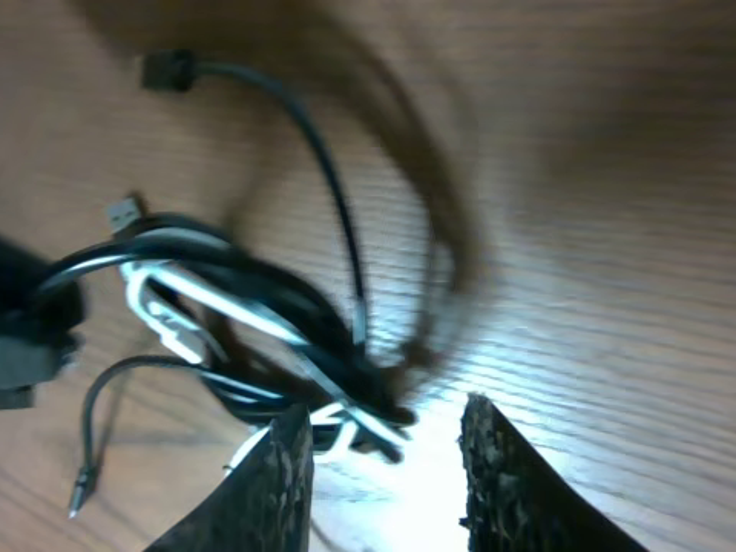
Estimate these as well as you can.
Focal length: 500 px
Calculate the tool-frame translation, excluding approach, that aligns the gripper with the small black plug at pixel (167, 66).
It's 83 mm left and 65 mm up.
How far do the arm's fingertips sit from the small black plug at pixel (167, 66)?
176 mm in a straight line.
